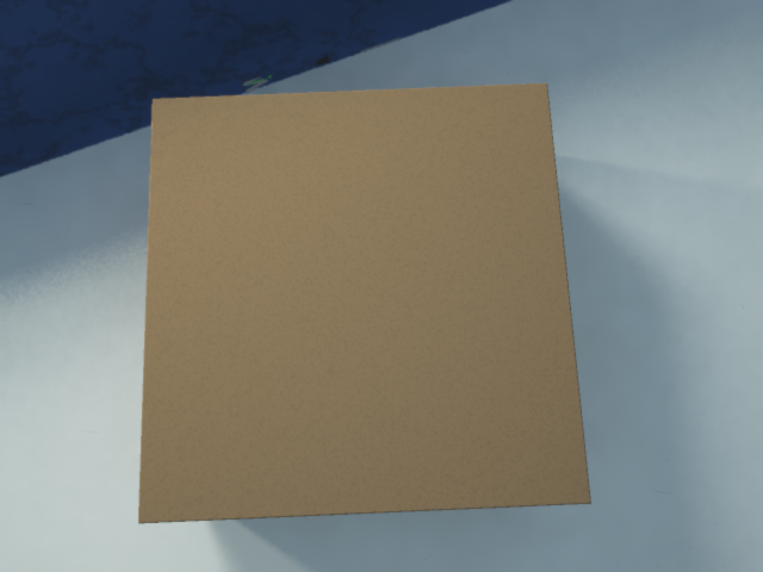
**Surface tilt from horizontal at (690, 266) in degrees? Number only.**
0

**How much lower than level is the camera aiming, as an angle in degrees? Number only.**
80

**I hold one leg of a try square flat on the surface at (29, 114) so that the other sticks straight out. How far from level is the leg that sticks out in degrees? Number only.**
0

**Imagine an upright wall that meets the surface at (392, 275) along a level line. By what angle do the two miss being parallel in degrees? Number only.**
90

